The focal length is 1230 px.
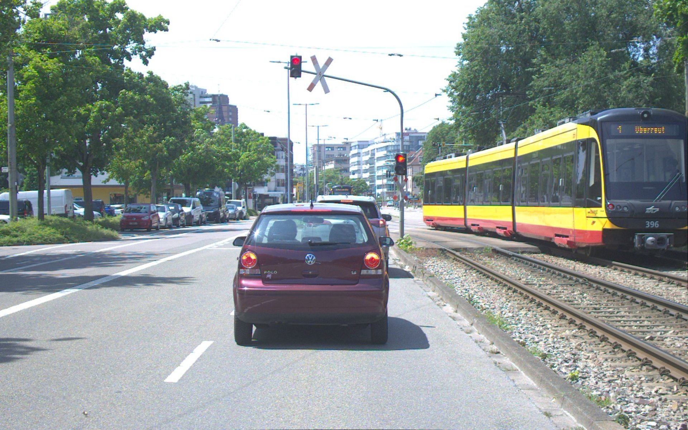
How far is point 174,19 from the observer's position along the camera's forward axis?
64183mm

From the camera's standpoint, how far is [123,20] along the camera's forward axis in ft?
216

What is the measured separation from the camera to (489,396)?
9627 millimetres

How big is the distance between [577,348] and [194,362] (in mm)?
4114

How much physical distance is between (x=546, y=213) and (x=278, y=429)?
27.9m

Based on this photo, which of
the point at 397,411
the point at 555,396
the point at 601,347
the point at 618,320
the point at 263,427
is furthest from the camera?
the point at 618,320

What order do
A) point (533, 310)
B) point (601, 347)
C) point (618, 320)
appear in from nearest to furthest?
1. point (601, 347)
2. point (618, 320)
3. point (533, 310)

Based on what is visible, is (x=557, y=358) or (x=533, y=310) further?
(x=533, y=310)

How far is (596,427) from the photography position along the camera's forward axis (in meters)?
8.08

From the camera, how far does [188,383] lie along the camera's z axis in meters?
10.2

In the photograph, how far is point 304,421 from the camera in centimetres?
845

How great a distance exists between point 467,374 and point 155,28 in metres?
53.0

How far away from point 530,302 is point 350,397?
971cm

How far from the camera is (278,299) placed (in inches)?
476

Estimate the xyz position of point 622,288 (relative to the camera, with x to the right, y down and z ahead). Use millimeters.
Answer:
(4658, 1283, 20376)

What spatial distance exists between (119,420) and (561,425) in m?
3.00

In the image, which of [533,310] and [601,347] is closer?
[601,347]

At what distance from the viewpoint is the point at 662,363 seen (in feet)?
37.3

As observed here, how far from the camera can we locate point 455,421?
8461mm

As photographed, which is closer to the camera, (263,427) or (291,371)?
(263,427)

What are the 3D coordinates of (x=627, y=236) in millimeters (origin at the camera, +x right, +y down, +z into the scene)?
(6298, 565, 27021)

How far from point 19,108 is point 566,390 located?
44.4 m

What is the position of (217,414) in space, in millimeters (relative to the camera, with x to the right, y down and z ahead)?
(-887, 1439, 8749)
